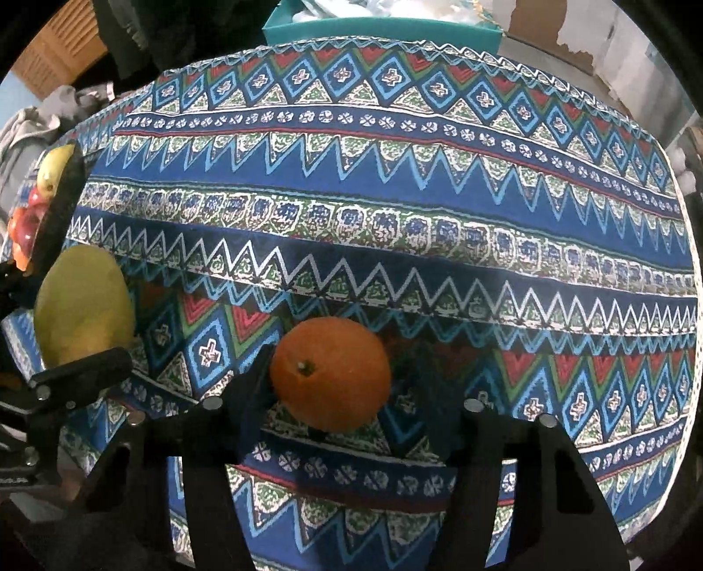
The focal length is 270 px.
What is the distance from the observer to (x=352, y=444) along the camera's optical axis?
11.0 cm

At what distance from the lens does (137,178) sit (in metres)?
0.16

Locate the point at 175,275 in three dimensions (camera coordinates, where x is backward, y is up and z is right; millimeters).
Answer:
(-146, 5, -101)

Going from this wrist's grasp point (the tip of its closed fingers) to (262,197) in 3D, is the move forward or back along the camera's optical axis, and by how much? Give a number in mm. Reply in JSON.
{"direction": "forward", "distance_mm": 25}

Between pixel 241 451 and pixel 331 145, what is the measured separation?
0.547 ft

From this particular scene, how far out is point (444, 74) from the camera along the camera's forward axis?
149 millimetres

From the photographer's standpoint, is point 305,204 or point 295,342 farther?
point 305,204

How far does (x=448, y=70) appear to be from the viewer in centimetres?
14.8

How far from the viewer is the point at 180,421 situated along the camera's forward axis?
0.213 feet

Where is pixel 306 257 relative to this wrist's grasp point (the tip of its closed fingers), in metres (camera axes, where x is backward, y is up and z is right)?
(-0.012, 0.051, -0.019)

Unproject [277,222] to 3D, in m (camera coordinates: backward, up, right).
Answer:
(-0.147, 0.035, -0.035)

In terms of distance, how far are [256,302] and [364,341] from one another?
2.79 inches

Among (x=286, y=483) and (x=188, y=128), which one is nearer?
(x=286, y=483)

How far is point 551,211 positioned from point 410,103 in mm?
119

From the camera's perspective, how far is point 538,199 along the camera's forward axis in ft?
0.43

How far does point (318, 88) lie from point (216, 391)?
0.688 feet

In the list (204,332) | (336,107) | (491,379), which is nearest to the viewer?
(491,379)

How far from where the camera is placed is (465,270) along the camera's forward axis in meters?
0.13

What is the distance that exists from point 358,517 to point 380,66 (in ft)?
0.91

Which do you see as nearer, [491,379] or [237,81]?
[491,379]

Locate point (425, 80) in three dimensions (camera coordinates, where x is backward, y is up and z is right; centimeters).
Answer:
(-15.1, 15.0, 6.3)

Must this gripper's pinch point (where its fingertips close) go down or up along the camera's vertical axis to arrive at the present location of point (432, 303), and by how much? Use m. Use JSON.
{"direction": "up", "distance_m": 0.027}

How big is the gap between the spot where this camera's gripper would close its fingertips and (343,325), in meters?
0.04

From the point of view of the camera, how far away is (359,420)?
0.09 m

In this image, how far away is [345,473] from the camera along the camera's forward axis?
4.07 inches

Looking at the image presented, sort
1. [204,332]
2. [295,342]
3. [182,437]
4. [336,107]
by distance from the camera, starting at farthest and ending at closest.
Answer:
[336,107] > [204,332] > [295,342] > [182,437]

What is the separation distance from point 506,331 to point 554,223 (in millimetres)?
80
